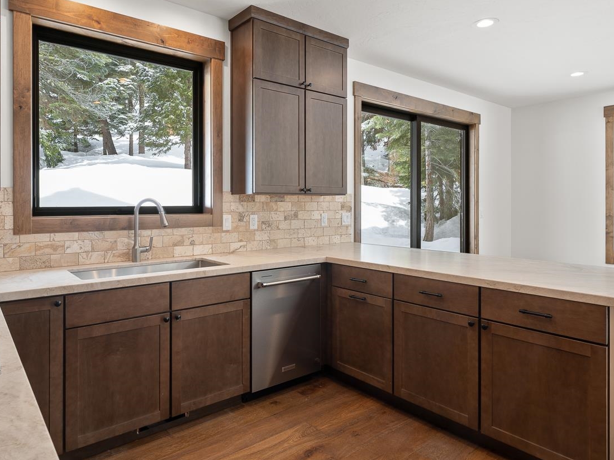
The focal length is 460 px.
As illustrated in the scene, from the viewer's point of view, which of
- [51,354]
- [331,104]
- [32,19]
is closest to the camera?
[51,354]

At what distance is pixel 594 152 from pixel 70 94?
5.69 metres

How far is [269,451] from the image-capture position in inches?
90.0

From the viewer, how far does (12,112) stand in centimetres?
236

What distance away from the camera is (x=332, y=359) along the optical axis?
10.3 ft

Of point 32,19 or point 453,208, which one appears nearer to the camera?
point 32,19

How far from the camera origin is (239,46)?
10.5 ft

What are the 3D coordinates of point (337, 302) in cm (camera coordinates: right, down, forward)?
(19, 48, 309)

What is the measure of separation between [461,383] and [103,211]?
2.27 meters

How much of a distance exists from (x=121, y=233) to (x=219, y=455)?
1403 millimetres

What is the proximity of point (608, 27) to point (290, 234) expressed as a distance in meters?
2.85

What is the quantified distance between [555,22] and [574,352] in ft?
8.50

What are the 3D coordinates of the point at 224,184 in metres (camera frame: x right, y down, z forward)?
(-0.59, -0.33, 3.28)

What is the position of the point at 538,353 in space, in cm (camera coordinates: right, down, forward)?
(102, 55, 214)

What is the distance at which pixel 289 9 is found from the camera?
10.4 feet

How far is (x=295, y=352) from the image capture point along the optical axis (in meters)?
2.99

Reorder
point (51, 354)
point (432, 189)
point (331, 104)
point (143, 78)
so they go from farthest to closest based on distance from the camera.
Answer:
point (432, 189), point (331, 104), point (143, 78), point (51, 354)

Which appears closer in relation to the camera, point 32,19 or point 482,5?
point 32,19

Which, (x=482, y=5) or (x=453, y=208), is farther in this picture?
(x=453, y=208)

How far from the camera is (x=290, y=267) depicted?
2922 millimetres

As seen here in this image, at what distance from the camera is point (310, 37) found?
11.4ft

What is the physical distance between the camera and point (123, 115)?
2900mm

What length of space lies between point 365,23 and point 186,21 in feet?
4.26
